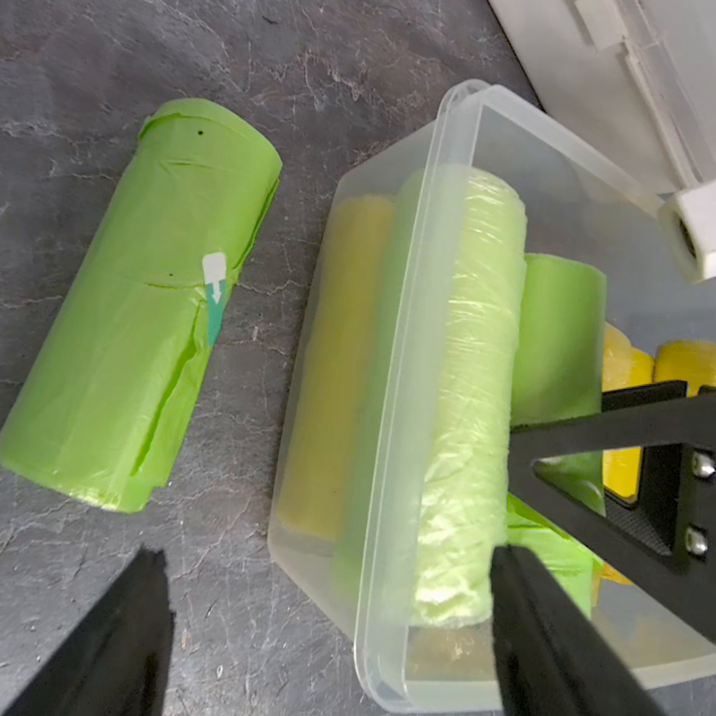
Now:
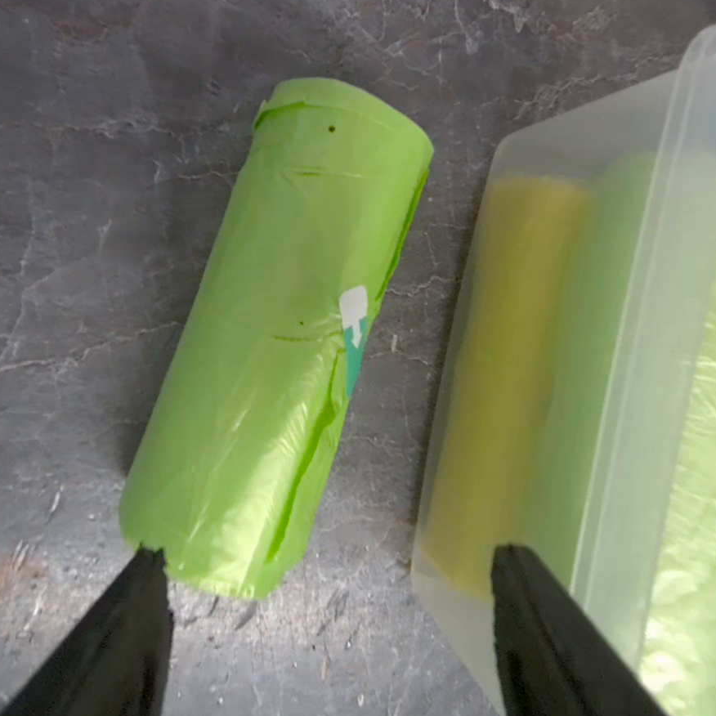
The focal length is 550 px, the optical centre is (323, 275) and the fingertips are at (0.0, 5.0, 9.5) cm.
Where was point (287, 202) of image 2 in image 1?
[163, 184]
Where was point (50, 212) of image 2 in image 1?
out of view
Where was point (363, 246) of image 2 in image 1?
[224, 222]
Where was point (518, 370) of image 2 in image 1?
[348, 339]
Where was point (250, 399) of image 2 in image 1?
[124, 331]
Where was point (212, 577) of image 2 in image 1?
[82, 482]
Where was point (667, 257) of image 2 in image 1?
[432, 226]
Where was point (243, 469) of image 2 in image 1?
[114, 389]
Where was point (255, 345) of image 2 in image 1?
[131, 290]
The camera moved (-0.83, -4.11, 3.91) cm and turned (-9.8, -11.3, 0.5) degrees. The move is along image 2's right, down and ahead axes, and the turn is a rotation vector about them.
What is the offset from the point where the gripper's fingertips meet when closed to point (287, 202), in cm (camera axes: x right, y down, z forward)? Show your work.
Match in image 1: (163, 184)
Lens distortion: small
Corrected for the turn = (163, 184) rotated by (9.8, 11.3, -0.5) degrees = (270, 90)
Shift in y = 90 - 202 = -112 px
Pixels from centre = 90 - 275 = -185 px
Depth = (focal length · move down - pixels from centre · move ahead) / shift = (550 · (-4.11) - (-185) · 3.91) / (-112) = (-2260.5 - (-723.35)) / (-112) = -1537.15 / (-112) = 13.7 cm
Right of the camera = (x - centre x) · depth / focal length = (287 - 323) · 13.7 / 550 = -0.9 cm
Down from the camera = (y - centre y) · depth / focal length = (202 - 275) · 13.7 / 550 = -1.8 cm
Offset = (right, down, depth) - fingertips = (-0.9, -1.8, 13.7) - (0.0, 5.0, 9.5) = (-0.9, -6.8, 4.2) cm
Between the fingers? no
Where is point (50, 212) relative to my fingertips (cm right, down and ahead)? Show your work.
Match in image 1: out of view, so can't triangulate
Estimated depth ≈ 15.5 cm
Right of the camera = (x - centre x) · depth / focal length = (50 - 323) · 15.5 / 550 = -7.7 cm
Down from the camera = (y - centre y) · depth / focal length = (212 - 275) · 15.5 / 550 = -1.8 cm
Offset = (right, down, depth) - fingertips = (-7.7, -1.8, 15.5) - (0.0, 5.0, 9.5) = (-7.7, -6.8, 6.0) cm
Between the fingers? no
